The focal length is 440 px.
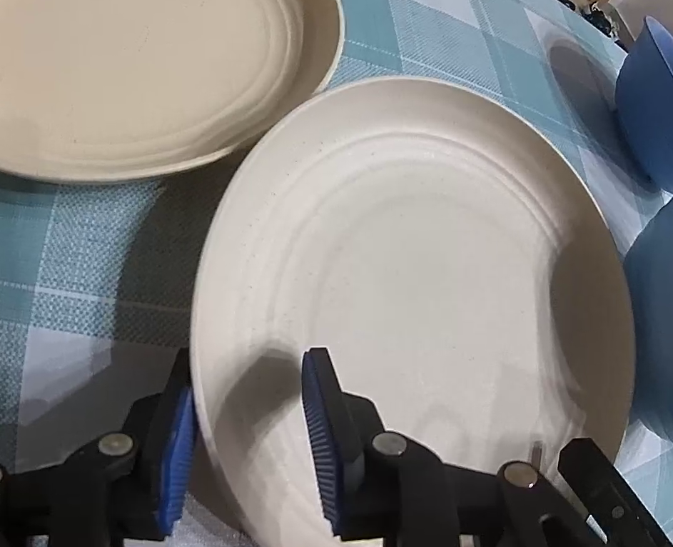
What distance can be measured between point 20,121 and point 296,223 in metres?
0.11

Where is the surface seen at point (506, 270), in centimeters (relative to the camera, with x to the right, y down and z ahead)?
(7.3, -0.1, 17.8)

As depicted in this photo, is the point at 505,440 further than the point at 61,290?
Yes

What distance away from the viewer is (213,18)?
0.566 ft

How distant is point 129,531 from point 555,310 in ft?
0.61

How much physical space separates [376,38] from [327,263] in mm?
144

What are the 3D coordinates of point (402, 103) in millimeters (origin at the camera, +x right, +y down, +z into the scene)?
(27, -64, 158)

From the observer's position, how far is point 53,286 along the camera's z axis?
12.2 centimetres

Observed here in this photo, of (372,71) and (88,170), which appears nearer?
(88,170)

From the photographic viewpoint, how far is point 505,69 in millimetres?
260

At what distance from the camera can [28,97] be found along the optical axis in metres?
0.13

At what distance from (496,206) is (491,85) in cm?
11.2

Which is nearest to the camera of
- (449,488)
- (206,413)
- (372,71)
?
(449,488)

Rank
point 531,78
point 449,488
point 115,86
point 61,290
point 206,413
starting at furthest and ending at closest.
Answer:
point 531,78, point 115,86, point 61,290, point 206,413, point 449,488

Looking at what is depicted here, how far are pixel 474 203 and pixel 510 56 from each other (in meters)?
0.17

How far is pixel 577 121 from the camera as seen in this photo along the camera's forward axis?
11.15 inches

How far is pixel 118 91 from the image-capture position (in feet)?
0.49

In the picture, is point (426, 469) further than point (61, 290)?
No

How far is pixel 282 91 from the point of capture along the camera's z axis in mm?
165

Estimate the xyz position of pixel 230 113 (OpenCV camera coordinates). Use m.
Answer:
(-0.041, -0.064, 0.164)

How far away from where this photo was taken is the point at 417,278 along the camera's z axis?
0.524ft

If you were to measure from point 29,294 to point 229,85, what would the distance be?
116 mm

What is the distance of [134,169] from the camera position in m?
0.12
